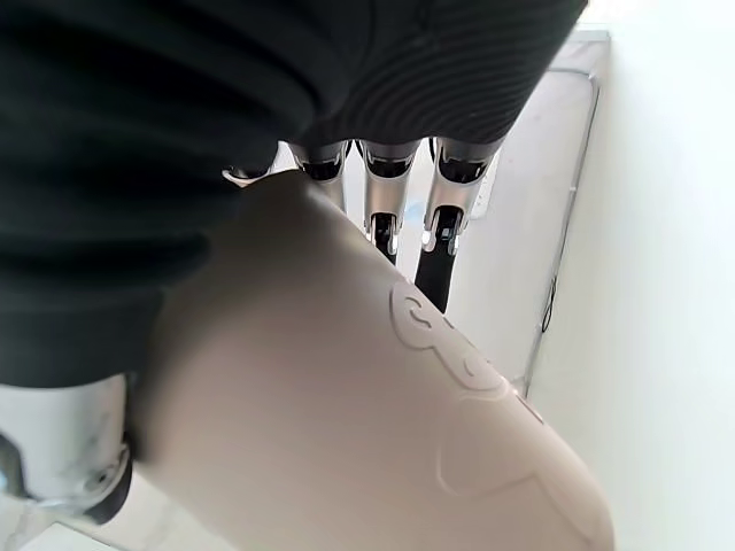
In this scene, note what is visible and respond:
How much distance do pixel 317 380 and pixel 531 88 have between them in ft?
0.256

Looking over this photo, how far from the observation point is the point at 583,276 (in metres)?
0.575

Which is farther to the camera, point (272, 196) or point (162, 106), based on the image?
point (272, 196)

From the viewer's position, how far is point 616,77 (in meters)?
0.540

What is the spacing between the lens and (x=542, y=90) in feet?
2.127

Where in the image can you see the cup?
(379, 426)

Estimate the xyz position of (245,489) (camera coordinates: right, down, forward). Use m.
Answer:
(-0.023, 0.043, 0.080)

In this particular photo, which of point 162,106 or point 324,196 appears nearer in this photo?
point 162,106

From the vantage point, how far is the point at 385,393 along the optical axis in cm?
8.1

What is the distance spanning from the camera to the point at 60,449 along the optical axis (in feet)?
0.215

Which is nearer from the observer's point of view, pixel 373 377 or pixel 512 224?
pixel 373 377

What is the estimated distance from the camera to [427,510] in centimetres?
7.9

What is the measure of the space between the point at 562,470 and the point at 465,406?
0.029 m

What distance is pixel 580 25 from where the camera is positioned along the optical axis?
608 mm

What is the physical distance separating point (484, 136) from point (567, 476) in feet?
0.280

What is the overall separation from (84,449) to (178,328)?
1.07 inches

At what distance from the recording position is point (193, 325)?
0.079 metres

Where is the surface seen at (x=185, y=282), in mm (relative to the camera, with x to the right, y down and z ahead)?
(-37, -3, 82)
